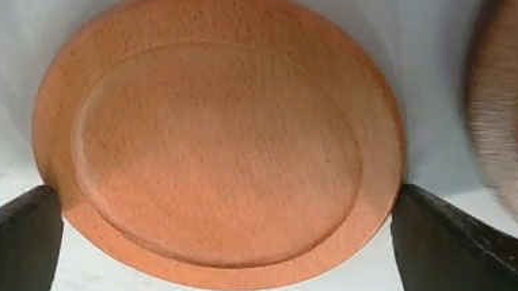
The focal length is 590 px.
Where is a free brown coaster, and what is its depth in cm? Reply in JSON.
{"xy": [220, 137], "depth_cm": 13.3}
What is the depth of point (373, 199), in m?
0.14
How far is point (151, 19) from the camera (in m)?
0.12
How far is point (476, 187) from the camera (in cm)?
14.7
